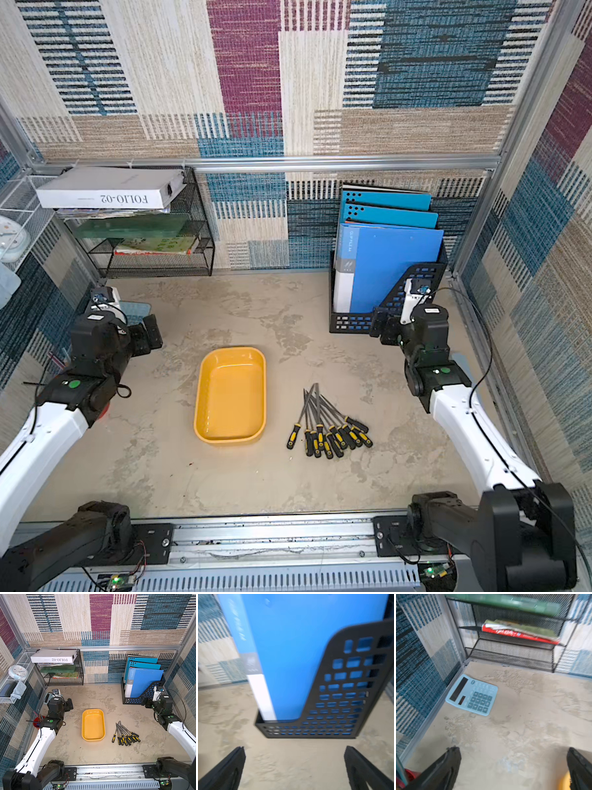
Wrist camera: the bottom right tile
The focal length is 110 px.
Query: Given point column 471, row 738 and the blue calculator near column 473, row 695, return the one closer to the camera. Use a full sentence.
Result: Checking point column 471, row 738 against the blue calculator near column 473, row 695, the one with less depth is point column 471, row 738.
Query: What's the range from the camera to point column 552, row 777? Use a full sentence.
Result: Measured from the camera, point column 552, row 777 is 268 mm away.
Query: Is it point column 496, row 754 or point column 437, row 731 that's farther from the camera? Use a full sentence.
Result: In terms of distance to the camera, between point column 496, row 754 and point column 437, row 731 the larger belongs to point column 437, row 731.
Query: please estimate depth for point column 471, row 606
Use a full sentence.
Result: Point column 471, row 606 lies at roughly 427 mm from the camera.
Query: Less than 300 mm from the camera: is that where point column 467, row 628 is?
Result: no
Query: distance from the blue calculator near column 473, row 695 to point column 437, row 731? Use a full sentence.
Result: Going straight from the blue calculator near column 473, row 695 to point column 437, row 731 covers 147 mm.
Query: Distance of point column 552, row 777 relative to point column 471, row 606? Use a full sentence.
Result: Between point column 471, row 606 and point column 552, row 777, the distance is 568 mm.
